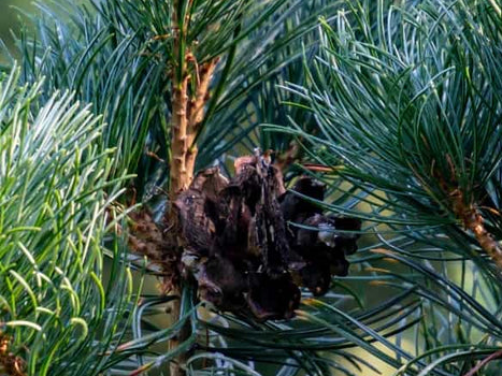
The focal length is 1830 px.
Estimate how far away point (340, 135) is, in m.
0.64
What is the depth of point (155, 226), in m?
0.67
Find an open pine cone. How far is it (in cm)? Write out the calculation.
Location: (261, 239)
Endpoints: (177, 215), (347, 264)
Apparent size = sqrt((347 - 177)^2 + (264 - 215)^2) = 177 px
Actual size ≈ 6.2 cm
Depth = focal length * actual size / apparent size = 1830 * 6.2 / 177 = 64.1 cm
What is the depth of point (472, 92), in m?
0.60
